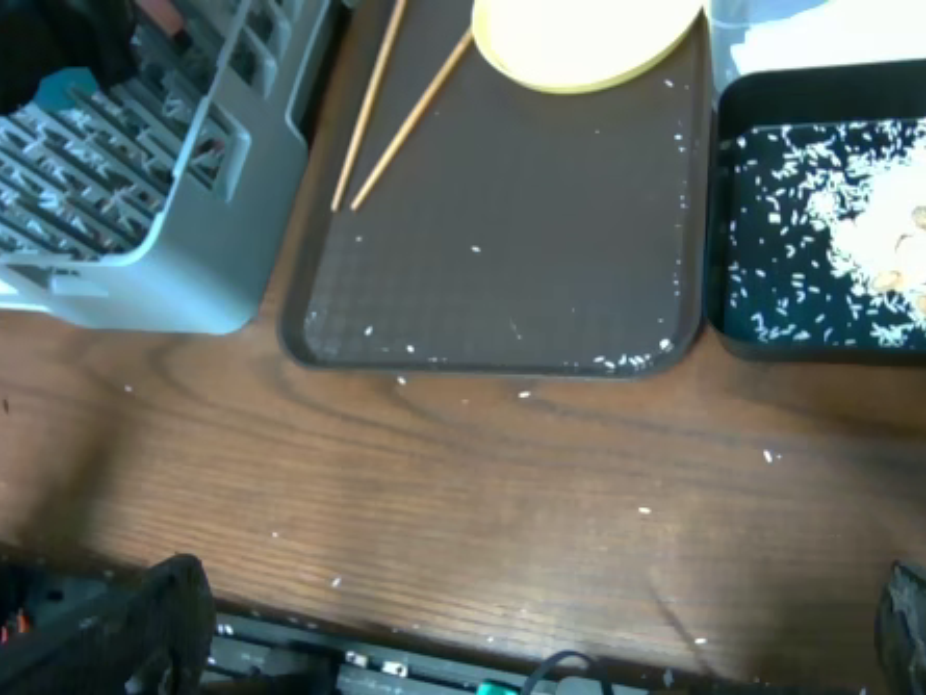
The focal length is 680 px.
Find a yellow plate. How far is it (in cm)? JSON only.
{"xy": [567, 44], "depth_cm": 51.5}
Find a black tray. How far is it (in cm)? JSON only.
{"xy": [847, 107], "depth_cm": 42.1}
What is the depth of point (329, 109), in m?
0.571
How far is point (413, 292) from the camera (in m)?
0.477
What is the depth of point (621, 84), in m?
0.492
